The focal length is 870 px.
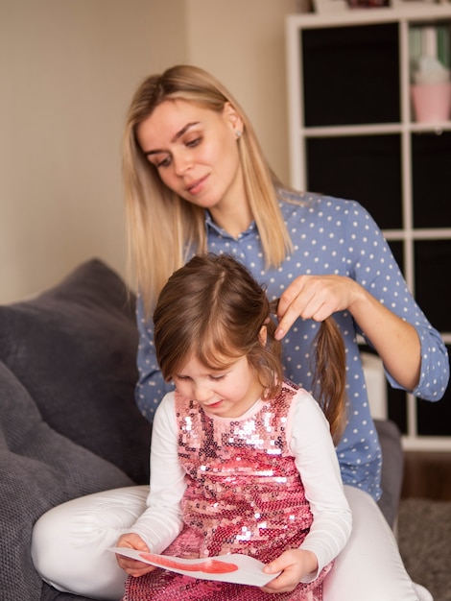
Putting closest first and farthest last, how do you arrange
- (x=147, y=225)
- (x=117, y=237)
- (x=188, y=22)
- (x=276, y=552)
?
(x=276, y=552) → (x=147, y=225) → (x=117, y=237) → (x=188, y=22)

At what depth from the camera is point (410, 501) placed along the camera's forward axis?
2982mm

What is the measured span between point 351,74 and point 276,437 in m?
2.39

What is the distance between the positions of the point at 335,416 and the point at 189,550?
1.17 feet

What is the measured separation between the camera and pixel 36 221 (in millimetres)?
2432

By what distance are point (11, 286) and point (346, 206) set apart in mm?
994

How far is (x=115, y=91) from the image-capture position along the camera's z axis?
3.14 meters

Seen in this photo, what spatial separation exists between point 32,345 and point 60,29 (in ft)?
3.88

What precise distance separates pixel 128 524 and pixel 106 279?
1.08 m

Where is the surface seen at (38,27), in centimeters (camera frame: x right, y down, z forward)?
(-53, -77, 246)

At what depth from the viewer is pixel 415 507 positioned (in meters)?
2.92

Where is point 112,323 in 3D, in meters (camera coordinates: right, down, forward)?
(-0.29, 0.06, 2.21)

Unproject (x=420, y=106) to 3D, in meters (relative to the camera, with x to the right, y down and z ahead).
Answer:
(0.79, -0.78, 3.51)

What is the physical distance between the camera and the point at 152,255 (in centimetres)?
182

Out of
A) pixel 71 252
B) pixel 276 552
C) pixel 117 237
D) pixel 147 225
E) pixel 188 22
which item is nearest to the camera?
pixel 276 552

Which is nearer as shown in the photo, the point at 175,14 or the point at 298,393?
the point at 298,393

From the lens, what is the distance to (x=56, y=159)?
8.49 ft

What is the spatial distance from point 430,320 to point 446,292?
13 centimetres

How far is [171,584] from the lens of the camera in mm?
1298

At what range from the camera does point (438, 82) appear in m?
3.46

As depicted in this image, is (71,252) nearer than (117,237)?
Yes

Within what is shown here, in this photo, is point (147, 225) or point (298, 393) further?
point (147, 225)

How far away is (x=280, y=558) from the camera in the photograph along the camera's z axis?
3.94ft
